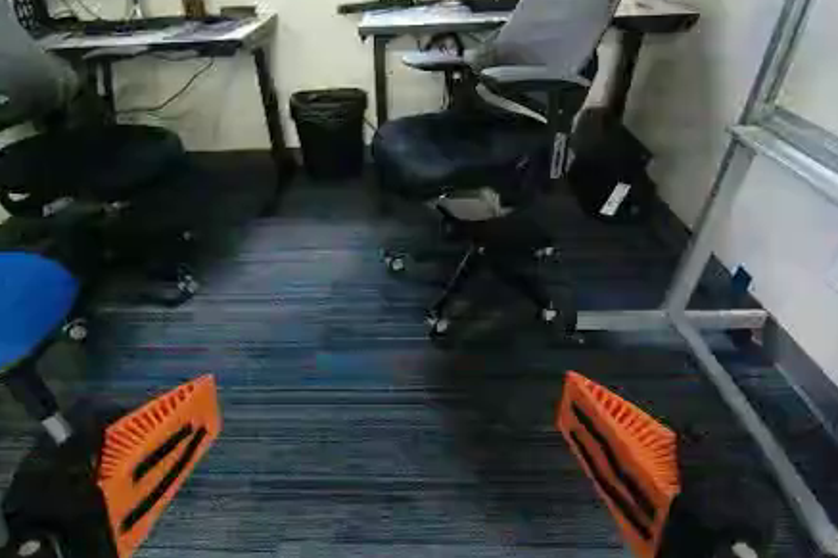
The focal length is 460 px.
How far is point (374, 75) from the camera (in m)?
2.225
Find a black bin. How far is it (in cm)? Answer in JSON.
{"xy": [326, 117], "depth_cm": 218.1}
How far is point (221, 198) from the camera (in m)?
2.248
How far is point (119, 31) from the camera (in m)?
1.940
